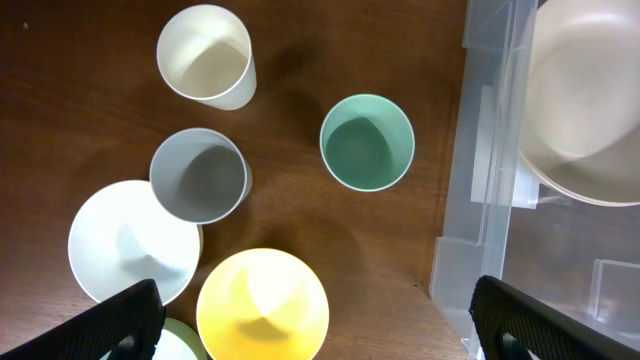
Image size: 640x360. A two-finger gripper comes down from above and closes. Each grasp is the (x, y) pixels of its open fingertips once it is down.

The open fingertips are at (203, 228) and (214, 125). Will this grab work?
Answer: Yes

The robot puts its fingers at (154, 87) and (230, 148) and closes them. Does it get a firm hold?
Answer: No

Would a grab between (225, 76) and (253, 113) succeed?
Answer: Yes

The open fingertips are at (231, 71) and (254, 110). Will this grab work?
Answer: Yes

